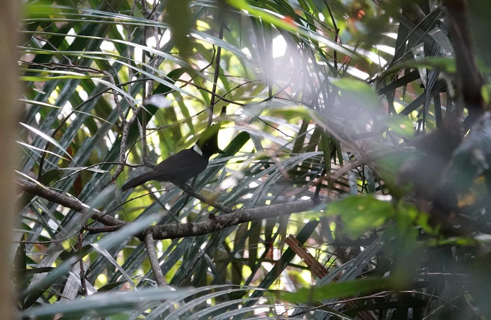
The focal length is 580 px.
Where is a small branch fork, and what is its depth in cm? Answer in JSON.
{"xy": [169, 228], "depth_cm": 161.0}
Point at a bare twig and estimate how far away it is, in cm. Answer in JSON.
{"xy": [154, 260], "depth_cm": 146.6}
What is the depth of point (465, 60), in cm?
92.4
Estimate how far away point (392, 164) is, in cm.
97.8
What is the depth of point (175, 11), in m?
0.842
